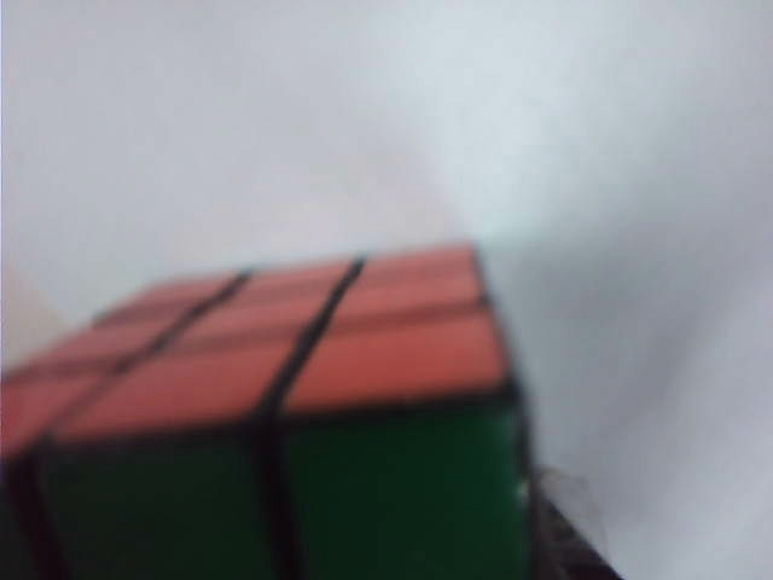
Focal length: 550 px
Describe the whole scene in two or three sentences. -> A puzzle cube fills the lower left of the view, with its red-orange face on top and a dark green face toward the camera, split by black lines. Behind it is a blurry, pale grey-white background with soft shadows. A small, dark, partly see-through thing is just visible at the bottom edge, to the right of the cube.
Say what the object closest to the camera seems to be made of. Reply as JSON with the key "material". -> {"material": "plastic"}
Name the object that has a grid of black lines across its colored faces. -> A Rubik's cube
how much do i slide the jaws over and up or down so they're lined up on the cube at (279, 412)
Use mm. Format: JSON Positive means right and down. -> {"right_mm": -1, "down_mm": -46}
